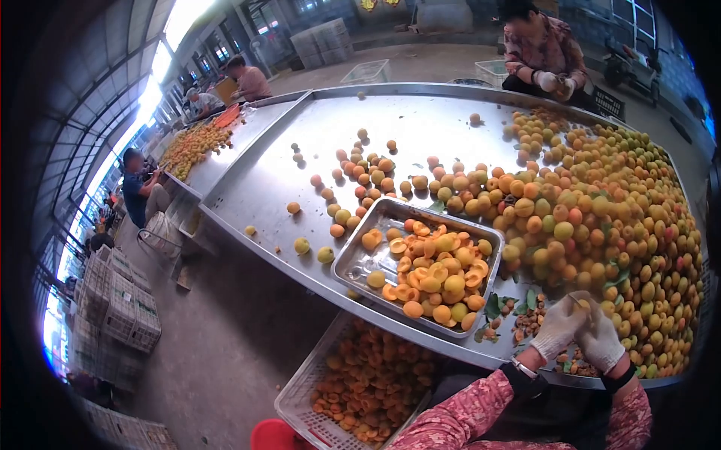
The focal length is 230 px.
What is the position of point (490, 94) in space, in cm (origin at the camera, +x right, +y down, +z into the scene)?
(54.8, -57.9, 87.0)

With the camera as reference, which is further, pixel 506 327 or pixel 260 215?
pixel 260 215

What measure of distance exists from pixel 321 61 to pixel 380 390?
469.1 centimetres

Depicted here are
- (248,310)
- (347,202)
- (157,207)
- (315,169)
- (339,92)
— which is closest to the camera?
(347,202)

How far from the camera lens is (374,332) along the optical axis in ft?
1.992

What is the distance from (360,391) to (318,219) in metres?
0.558

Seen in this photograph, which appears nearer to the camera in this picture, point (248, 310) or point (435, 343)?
point (435, 343)

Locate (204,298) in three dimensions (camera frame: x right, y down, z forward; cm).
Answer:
(-110.4, 52.3, 113.3)

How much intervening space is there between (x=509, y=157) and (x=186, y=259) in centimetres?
219.1

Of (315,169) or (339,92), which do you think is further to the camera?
(339,92)

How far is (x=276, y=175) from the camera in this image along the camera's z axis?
0.966 metres

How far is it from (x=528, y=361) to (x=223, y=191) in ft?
4.399

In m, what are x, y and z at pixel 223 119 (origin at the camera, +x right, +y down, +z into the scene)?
(-1.477, -0.968, 1.763)

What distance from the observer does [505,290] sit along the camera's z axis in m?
0.449

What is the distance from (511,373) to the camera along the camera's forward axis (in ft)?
0.840

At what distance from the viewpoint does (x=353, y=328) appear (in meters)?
0.697

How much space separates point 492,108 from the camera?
80.9cm

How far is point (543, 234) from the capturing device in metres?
0.426

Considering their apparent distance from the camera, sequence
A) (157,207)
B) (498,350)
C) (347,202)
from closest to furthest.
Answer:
(498,350) → (347,202) → (157,207)

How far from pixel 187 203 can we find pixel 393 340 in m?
1.944

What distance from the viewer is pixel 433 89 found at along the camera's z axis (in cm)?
99.3

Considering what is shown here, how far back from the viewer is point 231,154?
4.326 feet

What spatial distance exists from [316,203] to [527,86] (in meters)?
1.043
